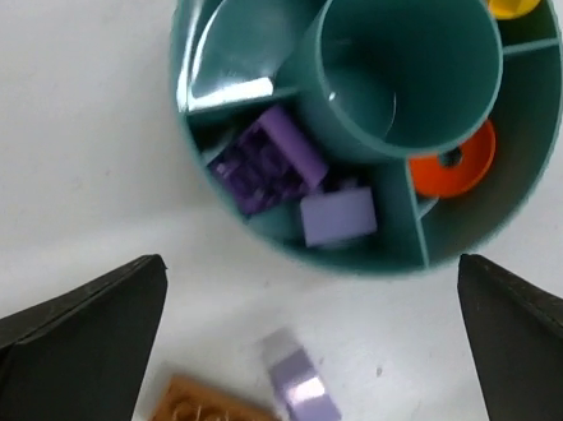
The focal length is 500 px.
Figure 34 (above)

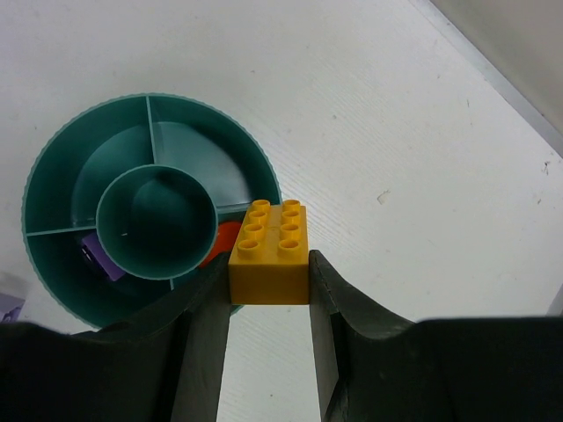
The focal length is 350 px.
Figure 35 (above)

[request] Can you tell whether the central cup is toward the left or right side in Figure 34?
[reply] Right
